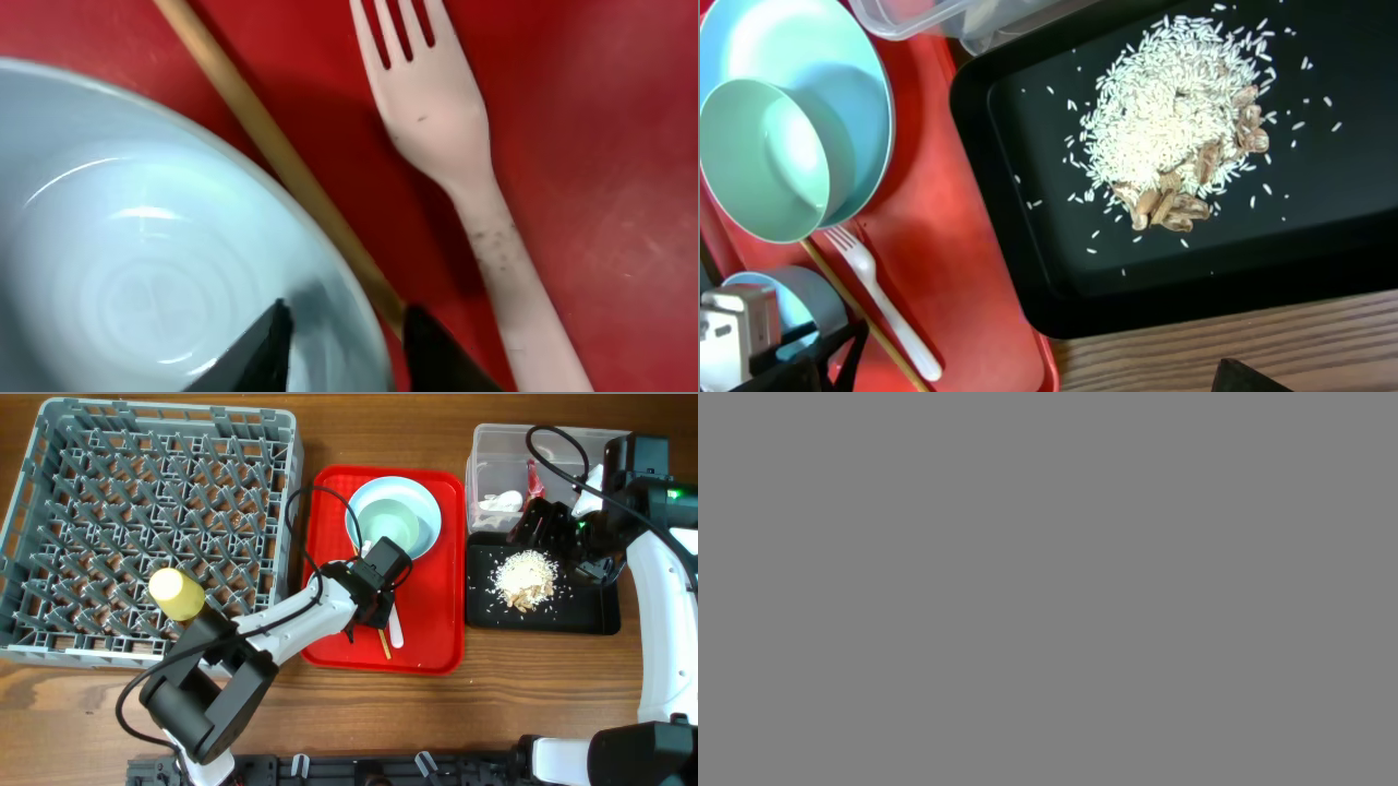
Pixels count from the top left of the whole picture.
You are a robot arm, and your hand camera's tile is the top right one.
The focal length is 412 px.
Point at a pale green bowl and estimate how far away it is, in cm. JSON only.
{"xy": [761, 157], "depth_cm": 34.0}
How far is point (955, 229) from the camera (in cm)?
31.7
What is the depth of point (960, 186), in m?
0.306
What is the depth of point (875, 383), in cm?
39.2
